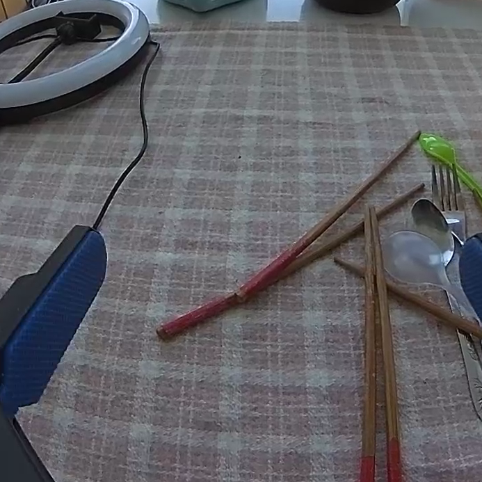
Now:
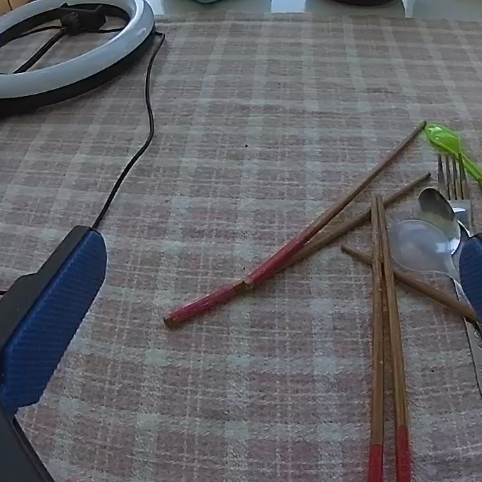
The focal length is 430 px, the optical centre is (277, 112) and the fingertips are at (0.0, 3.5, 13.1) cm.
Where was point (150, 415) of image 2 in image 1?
[143, 426]
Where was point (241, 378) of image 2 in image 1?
[234, 390]
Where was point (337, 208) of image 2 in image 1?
[330, 219]
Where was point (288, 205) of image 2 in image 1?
[281, 217]
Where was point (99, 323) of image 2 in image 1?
[92, 335]
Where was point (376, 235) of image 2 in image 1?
[369, 247]
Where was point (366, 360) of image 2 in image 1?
[359, 372]
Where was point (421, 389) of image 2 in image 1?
[414, 401]
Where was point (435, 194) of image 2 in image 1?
[428, 205]
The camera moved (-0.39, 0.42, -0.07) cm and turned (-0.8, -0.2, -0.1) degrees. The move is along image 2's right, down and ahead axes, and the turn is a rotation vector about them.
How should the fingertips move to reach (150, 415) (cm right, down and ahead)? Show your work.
In image 1: (143, 426)
Lens distortion: too large to triangulate
Estimated depth ~ 18.3 cm
Right of the camera ~ -6.9 cm
Down from the camera ~ 16.5 cm
Offset = (right, down, depth) - fingertips = (-6.9, 16.5, 18.3) - (0.0, 3.5, 13.1) = (-6.9, 13.0, 5.2) cm
Between the fingers? no
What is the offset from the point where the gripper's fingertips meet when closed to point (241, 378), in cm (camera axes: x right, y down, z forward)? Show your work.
In image 1: (234, 390)
Lens distortion: too large to triangulate
Estimated depth ~ 20.4 cm
Right of the camera ~ -2.0 cm
Down from the camera ~ 14.7 cm
Offset = (right, down, depth) - fingertips = (-2.0, 14.7, 20.4) - (0.0, 3.5, 13.1) = (-2.0, 11.2, 7.3) cm
Between the fingers? no
